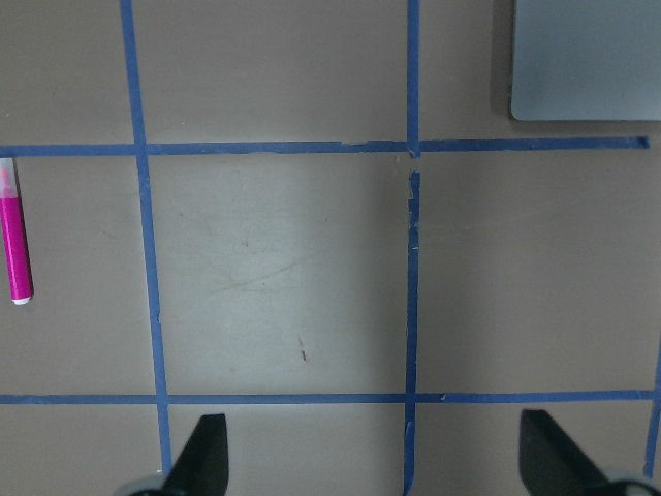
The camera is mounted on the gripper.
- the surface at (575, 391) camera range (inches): 18.4
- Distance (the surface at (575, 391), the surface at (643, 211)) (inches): 7.1
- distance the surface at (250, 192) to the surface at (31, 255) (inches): 8.4
